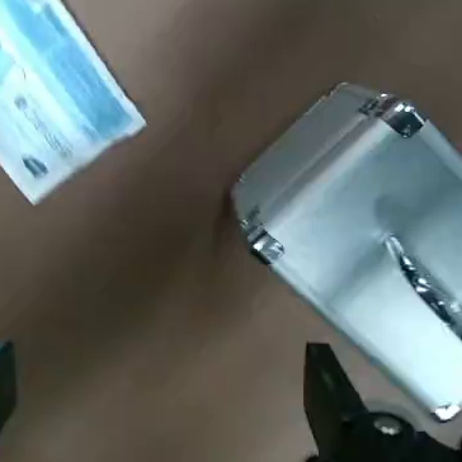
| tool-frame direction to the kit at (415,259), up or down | down |
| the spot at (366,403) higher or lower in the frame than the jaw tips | lower |
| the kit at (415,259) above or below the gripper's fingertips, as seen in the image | above |
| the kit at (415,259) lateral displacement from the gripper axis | right 176 millimeters |
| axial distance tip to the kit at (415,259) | 216 millimeters |
